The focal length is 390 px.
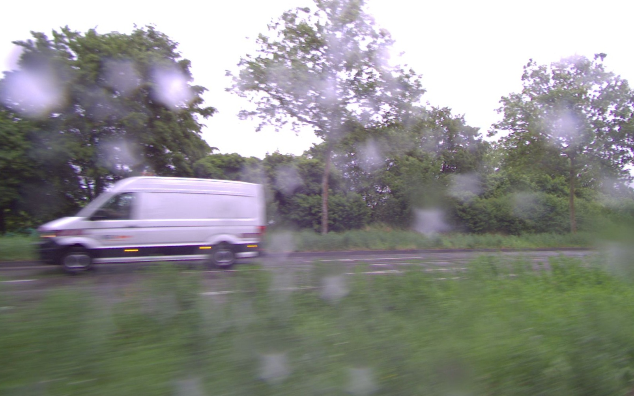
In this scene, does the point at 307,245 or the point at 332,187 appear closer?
the point at 307,245

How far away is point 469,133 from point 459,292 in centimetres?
3692

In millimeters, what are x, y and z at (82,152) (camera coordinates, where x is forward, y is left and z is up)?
(18710, 11253, 2095)

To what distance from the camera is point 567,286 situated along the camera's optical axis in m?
6.00

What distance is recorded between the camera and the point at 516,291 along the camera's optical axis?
4.96 metres

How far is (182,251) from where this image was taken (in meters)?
10.7

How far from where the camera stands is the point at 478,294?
5.67 meters

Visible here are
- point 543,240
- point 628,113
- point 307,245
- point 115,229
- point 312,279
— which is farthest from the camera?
point 628,113

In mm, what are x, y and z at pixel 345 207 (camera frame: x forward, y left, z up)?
(25859, -1905, -610)

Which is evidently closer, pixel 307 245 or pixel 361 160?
pixel 307 245

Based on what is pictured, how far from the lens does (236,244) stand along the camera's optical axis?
37.3 feet

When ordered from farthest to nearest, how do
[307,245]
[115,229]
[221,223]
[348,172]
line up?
[348,172], [307,245], [221,223], [115,229]

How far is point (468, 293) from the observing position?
5.48 m

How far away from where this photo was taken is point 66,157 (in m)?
19.2

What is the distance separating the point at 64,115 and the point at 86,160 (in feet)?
7.65

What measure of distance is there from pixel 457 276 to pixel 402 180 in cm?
2088

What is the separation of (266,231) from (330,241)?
4.89 meters

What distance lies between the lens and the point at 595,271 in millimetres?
7063

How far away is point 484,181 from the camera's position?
39.2m

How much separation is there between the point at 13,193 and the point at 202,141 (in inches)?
415

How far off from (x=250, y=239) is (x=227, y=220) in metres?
0.92

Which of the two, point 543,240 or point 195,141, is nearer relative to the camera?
point 543,240

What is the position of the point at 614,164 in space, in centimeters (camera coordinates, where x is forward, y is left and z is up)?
(2485, -1888, 203)
